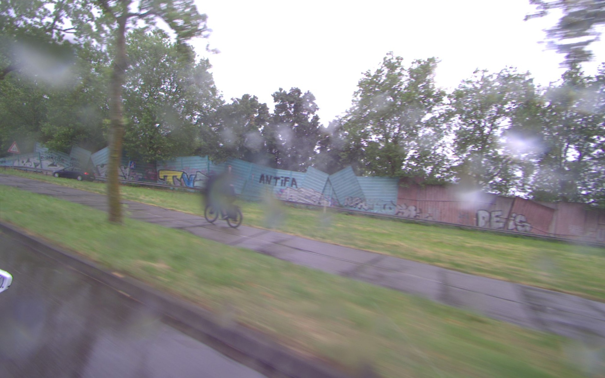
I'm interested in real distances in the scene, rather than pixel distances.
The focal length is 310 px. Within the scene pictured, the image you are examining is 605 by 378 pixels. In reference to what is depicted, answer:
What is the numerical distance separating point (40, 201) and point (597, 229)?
47.9 meters

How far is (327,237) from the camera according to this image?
38.1 ft

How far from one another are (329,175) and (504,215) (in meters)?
20.4

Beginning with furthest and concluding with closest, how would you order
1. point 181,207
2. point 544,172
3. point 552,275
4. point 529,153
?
1. point 529,153
2. point 544,172
3. point 181,207
4. point 552,275

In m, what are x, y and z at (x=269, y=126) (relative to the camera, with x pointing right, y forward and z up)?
(-4.52, 41.02, 8.96)

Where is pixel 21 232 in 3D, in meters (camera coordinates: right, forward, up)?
(-5.42, 5.96, -0.64)

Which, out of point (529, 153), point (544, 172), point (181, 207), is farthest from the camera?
point (529, 153)

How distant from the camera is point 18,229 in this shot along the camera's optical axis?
6.08 metres

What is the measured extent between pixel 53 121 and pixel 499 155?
50338 mm

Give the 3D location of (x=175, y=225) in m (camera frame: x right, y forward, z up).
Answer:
(-3.97, 9.62, -0.83)

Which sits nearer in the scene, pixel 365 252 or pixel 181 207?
pixel 365 252

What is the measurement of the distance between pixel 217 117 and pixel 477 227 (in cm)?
3294

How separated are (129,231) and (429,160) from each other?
33.7 metres

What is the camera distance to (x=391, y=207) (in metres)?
35.9

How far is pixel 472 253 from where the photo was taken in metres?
13.0

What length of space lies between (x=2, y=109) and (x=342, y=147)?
137 ft

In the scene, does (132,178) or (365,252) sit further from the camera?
(132,178)

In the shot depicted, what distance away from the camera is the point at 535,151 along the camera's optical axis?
35.7m

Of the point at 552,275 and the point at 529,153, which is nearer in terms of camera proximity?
the point at 552,275

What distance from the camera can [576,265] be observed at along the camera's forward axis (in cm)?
1287

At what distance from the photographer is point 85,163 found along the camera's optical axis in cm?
3847

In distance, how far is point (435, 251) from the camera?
1167 cm

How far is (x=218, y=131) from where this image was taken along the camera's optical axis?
125ft
